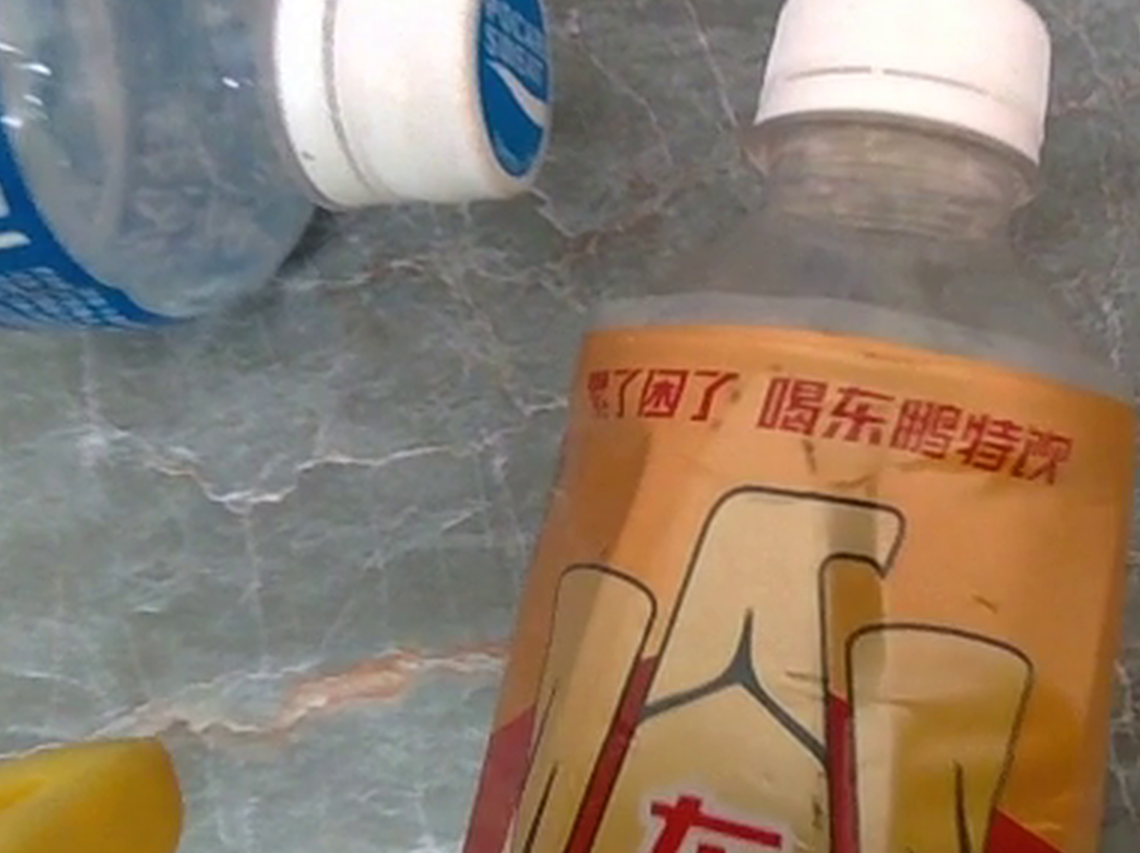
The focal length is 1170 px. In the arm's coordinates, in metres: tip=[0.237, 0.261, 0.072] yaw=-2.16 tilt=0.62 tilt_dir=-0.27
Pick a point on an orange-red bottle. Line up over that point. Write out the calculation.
Orange-red bottle: at (798, 672)
Going straight down, the gripper lands at: (721, 801)
Offset right in the image ~ 0.007 m
Offset up in the image ~ 0.011 m
Image right, in the arm's axes = (cos(yaw), sin(yaw)) = (cos(-2.16), sin(-2.16)) = (-0.556, -0.831)
Image up, in the arm's axes = (-sin(yaw), cos(yaw)) = (0.831, -0.556)
Move = offset right * image right + offset up * image up = 0.007 * (-0.556, -0.831) + 0.011 * (0.831, -0.556) = (0.005, -0.012) m
New position = tip + move = (0.237, 0.261) + (0.005, -0.012) = (0.242, 0.249) m
Length of the move = sqrt(0.005**2 + (-0.012)**2) = 0.013 m
Lined up before moving (within 0.02 m)? 0.013 < 0.02, so yes
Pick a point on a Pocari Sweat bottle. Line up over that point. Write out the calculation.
Pocari Sweat bottle: at (1, 61)
Going straight down, the gripper lands at: (721, 801)
Offset right in the image ~ -0.070 m
Offset up in the image ~ 0.066 m
Image right, in the arm's axes = (cos(yaw), sin(yaw)) = (cos(-2.16), sin(-2.16)) = (-0.556, -0.831)
Image up, in the arm's axes = (-sin(yaw), cos(yaw)) = (0.831, -0.556)
Move = offset right * image right + offset up * image up = -0.070 * (-0.556, -0.831) + 0.066 * (0.831, -0.556) = (0.094, 0.021) m
New position = tip + move = (0.237, 0.261) + (0.094, 0.021) = (0.331, 0.282) m
Length of the move = sqrt(0.094**2 + 0.021**2) = 0.096 m
Lined up before moving (within 0.02 m)? 0.096 >= 0.02, so no
